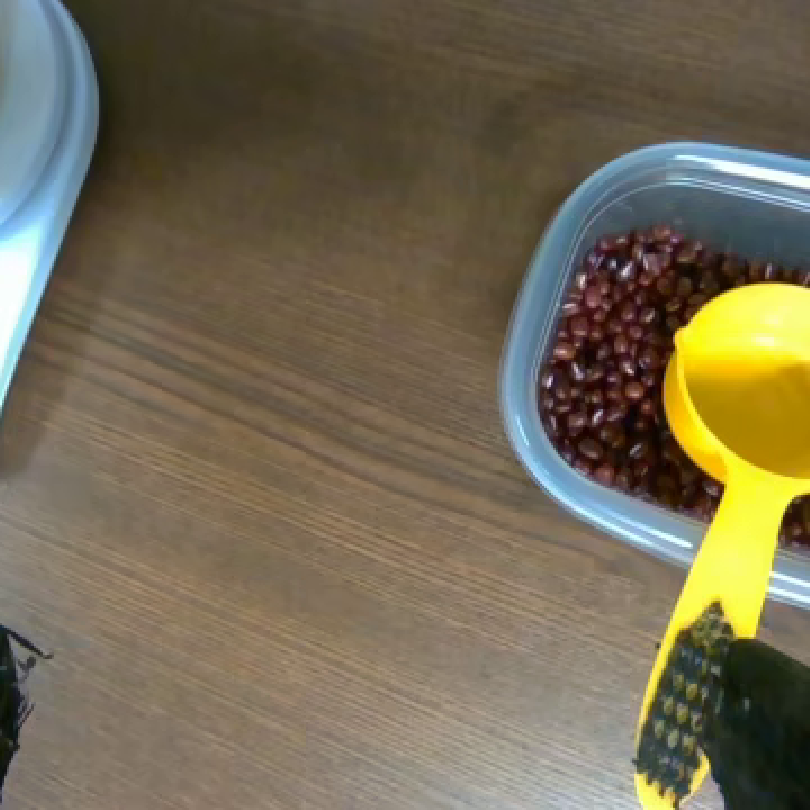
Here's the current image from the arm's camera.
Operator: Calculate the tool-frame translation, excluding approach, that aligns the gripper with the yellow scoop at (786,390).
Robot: The sideways and vertical offset from the gripper's axis to the yellow scoop at (786,390) is 0.132 m to the right and 0.021 m down.
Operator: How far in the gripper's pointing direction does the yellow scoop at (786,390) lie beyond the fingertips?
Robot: Around 0.142 m forward.
